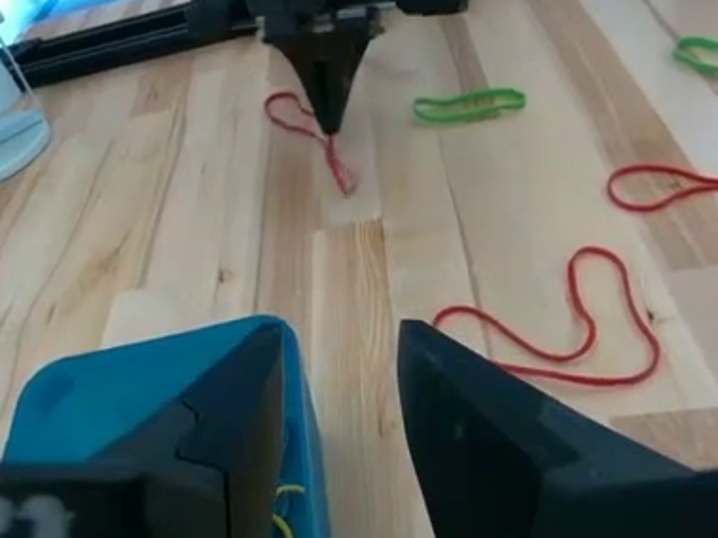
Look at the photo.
Should you shift left or right to be lined up with the teal bin located at <89, 396>?
Answer: left
Tell me how far into the scene the teal bin located at <89, 396> sits, measured from the camera. In centimetres, please. Round it. Digits only.
Answer: 29
